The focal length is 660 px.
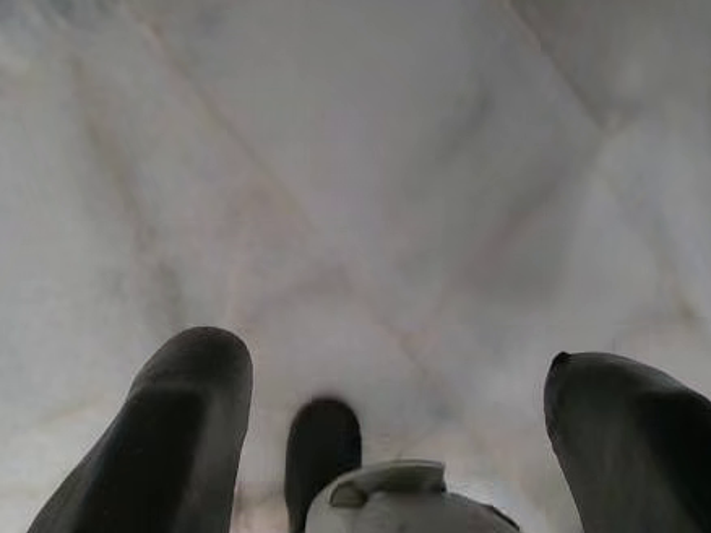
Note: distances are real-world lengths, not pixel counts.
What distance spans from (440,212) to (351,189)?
0.09 meters

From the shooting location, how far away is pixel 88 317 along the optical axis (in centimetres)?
57.9

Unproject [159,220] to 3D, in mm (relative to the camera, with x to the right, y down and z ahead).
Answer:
(-176, -41, 590)

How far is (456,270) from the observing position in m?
0.62

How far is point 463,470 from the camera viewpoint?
2.022 ft

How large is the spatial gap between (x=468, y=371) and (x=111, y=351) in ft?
1.08

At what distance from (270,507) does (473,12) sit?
0.50m

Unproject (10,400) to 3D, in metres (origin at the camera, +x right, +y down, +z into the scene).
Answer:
(-0.304, 0.118, 0.566)

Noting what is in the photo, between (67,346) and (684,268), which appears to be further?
(684,268)

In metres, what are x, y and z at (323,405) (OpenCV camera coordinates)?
(-0.029, 0.128, 0.599)

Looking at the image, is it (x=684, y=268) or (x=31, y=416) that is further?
(x=684, y=268)

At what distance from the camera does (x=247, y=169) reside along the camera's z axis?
601mm

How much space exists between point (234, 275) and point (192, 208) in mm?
71

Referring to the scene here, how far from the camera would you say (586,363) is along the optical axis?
0.10 m

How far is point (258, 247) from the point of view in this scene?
23.61 inches

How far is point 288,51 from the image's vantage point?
60.9 centimetres

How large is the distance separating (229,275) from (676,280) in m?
0.43

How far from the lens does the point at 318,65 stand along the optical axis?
0.61 meters

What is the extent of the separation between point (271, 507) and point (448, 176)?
34.8cm

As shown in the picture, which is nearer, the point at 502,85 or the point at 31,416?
the point at 31,416

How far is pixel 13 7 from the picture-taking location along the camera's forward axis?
58.1 centimetres
